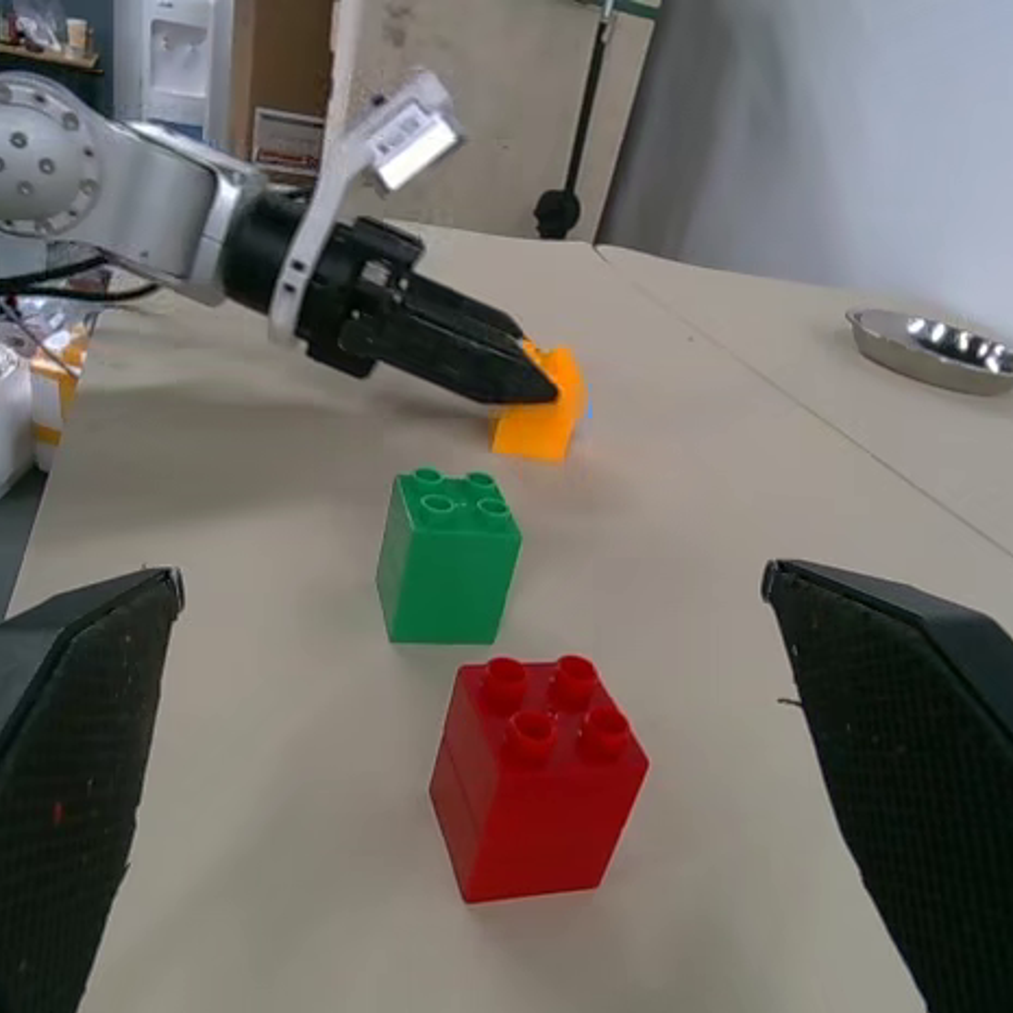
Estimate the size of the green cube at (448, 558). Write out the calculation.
Actual size ≈ 4.8 cm
Edges: (441, 641), (455, 478)
Size in pixels = √((455 − 441)² + (641 − 478)²) = 164 px
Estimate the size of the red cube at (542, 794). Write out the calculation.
Actual size ≈ 4.8 cm
Edges: (526, 666), (554, 891)
Size in pixels = √((554 − 526)² + (891 − 666)²) = 227 px
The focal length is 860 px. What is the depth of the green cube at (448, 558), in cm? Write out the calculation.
Depth = focal length × actual size / size in pixels = 860 × 4.8 / 164 = 25.2 cm
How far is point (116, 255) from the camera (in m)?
0.331
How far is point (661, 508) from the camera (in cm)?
35.1
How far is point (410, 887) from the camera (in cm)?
17.6
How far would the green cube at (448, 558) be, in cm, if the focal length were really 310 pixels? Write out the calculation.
Depth = focal length × actual size / size in pixels = 310 × 4.8 / 164 = 9.1 cm
